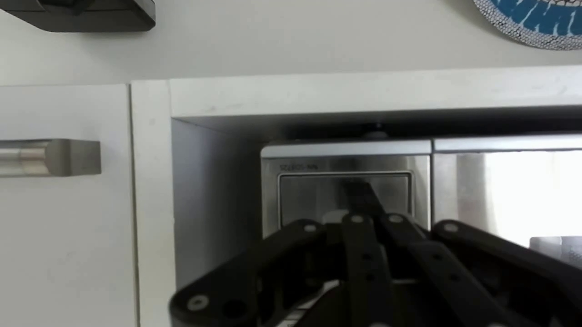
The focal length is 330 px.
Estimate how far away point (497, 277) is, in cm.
10.7
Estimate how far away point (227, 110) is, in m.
0.160
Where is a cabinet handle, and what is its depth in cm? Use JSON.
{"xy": [50, 157], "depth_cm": 13.5}
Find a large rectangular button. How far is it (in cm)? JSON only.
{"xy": [300, 195], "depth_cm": 17.1}
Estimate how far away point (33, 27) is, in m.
0.519
